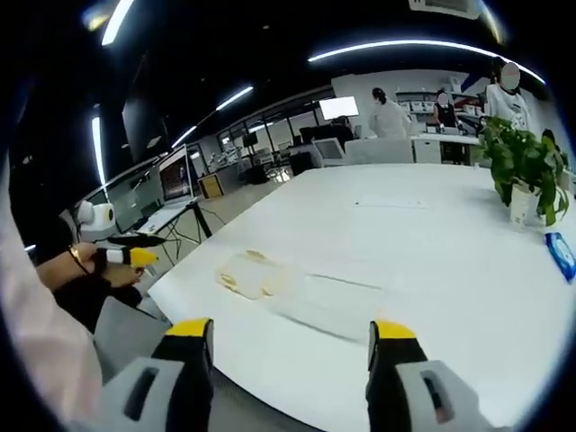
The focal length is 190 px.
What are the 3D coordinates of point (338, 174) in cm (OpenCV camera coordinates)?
(27.7, -31.1, 99.8)

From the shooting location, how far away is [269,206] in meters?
0.815

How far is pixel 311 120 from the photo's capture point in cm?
472.8

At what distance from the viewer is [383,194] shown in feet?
1.992

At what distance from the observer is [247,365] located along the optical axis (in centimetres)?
22.7

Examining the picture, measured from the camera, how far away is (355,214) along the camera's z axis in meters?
0.538

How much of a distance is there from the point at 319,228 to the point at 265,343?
0.349 metres

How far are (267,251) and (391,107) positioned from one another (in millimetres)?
2279

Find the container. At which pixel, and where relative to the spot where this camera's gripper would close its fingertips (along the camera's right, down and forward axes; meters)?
(247, 272), offset (-0.109, 0.045, 0.307)

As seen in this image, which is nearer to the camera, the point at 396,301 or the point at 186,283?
the point at 396,301

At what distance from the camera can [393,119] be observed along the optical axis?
1.693 m

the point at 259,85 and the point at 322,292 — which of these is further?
the point at 259,85

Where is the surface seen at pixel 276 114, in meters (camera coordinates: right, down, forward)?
(-0.357, -3.337, 4.746)

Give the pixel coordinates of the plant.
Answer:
(523, 166)

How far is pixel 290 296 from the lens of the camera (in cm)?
33.7

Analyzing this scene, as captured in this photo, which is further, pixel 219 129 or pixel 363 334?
pixel 219 129

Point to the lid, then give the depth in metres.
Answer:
(328, 301), 0.301 metres

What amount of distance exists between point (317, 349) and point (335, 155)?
7.540 feet

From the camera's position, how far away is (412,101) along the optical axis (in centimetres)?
295.7

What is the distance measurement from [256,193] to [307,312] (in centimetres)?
377.4
